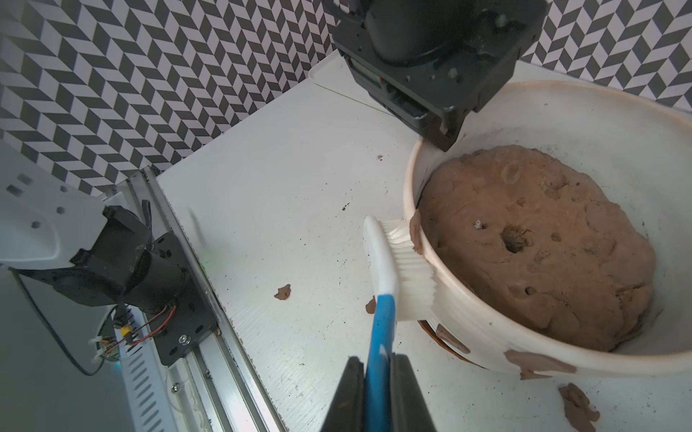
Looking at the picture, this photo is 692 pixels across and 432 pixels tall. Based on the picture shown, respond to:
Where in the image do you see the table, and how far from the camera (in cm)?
(283, 291), 31.9 cm

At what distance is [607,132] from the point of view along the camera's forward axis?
0.192 m

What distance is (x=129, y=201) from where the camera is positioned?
44.0cm

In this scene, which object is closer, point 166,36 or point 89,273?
point 89,273

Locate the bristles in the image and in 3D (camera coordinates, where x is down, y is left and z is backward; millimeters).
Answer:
[410,269], at (21, -24, -120)

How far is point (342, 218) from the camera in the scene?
0.364 meters

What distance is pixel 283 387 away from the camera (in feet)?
0.874

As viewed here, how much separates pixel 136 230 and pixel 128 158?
311mm

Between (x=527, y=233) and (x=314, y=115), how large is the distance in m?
0.440

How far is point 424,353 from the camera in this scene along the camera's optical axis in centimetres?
26.3

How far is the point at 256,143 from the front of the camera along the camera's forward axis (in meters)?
0.478

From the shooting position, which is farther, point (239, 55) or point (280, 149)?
point (239, 55)

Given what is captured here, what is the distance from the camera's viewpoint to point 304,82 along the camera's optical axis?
1.847 ft

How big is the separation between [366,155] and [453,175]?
225 millimetres

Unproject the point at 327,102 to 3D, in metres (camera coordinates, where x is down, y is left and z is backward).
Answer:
(-0.244, 0.073, -0.514)

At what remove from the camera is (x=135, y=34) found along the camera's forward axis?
15.33 inches

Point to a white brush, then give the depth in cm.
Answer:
(385,262), 11.9 cm

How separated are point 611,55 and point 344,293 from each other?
0.569 m

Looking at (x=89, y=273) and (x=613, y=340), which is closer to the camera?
(x=613, y=340)

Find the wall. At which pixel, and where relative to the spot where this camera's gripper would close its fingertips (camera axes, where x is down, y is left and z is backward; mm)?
(486,329), offset (-1, -59, -30)

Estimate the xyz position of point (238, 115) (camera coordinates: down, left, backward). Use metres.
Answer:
(-0.236, 0.285, -0.556)
